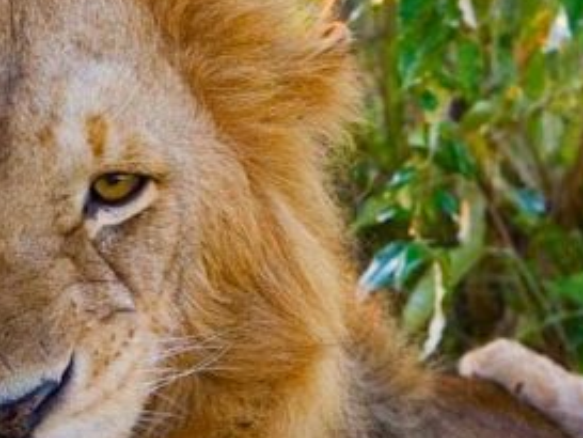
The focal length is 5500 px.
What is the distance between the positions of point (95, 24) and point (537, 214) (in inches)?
154

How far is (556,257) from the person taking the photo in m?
10.6

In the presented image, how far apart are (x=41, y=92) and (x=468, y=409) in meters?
1.97

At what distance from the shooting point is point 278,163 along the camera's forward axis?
266 inches

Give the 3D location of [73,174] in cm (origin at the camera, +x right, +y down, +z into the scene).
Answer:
(-24, -5, 616)

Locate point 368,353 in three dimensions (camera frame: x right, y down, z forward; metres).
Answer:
(0.11, 0.19, 7.69)

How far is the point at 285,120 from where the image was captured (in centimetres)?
680

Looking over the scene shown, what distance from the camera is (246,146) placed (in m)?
6.68

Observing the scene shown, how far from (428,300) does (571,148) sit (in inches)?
63.7

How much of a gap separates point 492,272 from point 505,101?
918 millimetres

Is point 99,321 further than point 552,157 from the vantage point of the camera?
No

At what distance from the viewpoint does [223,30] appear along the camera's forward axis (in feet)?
21.8

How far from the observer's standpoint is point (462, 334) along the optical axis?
10711 mm

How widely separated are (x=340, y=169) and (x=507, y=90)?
1.11 meters

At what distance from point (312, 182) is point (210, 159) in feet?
1.23

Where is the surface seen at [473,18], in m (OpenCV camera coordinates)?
(0.29, -0.32, 8.84)

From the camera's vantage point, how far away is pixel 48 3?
6.43 m

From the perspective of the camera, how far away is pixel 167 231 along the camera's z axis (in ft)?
20.8

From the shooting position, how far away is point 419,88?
929 cm

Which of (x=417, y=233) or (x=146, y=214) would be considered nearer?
(x=146, y=214)

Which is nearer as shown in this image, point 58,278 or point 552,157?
point 58,278
